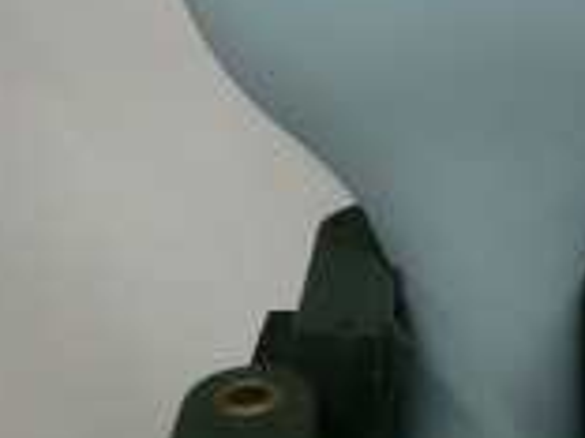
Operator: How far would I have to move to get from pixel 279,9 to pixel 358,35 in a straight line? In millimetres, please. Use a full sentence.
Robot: Taking depth into account, pixel 279,9 and pixel 358,35 are 8 millimetres apart.
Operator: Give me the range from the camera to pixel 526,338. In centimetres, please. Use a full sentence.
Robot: The range from the camera to pixel 526,338 is 8.4 centimetres.
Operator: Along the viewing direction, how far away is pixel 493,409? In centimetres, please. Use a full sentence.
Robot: The camera sees pixel 493,409 at a depth of 8.4 centimetres.
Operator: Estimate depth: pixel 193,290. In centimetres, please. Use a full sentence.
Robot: Looking through the camera, pixel 193,290 is about 24.1 centimetres away.
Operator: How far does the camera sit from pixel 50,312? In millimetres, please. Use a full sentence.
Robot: The camera sees pixel 50,312 at a depth of 239 millimetres.
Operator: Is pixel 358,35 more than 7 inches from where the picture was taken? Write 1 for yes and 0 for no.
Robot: 0
